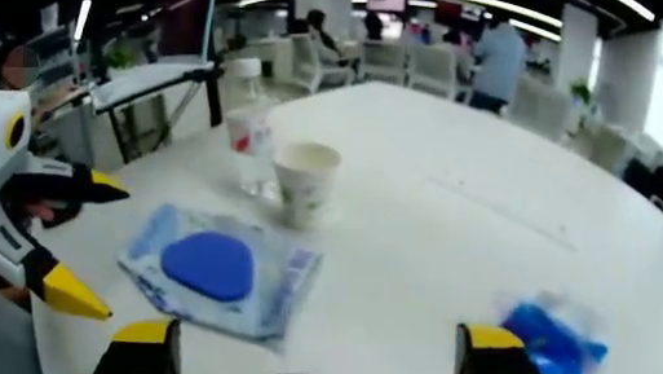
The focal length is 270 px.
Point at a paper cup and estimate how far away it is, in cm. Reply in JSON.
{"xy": [308, 183], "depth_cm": 27.2}
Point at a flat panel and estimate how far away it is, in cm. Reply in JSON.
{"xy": [194, 16], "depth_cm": 46.3}
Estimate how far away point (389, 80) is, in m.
2.471
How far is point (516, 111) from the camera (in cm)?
147.0
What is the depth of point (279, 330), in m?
0.192
